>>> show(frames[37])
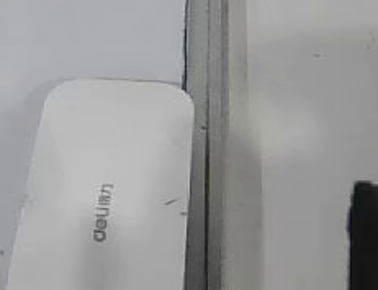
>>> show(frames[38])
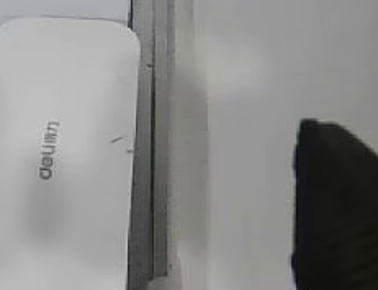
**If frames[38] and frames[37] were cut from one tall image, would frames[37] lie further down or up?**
up

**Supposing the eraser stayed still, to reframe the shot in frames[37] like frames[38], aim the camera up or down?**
down

